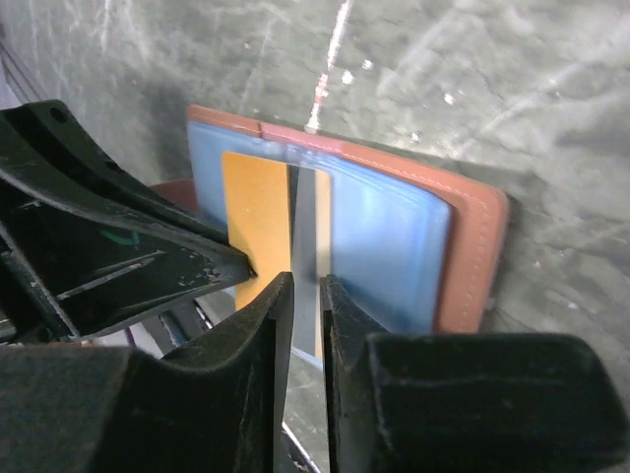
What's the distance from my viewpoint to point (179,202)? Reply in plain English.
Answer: Measured from the camera, point (179,202) is 21.3 cm away.
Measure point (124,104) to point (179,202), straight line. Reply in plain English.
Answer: The distance from point (124,104) to point (179,202) is 10.2 cm.
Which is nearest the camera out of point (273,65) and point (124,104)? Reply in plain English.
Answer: In this photo, of point (273,65) and point (124,104), the one closer to the camera is point (273,65).
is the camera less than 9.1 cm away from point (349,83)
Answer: no
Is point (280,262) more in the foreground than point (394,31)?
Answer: no
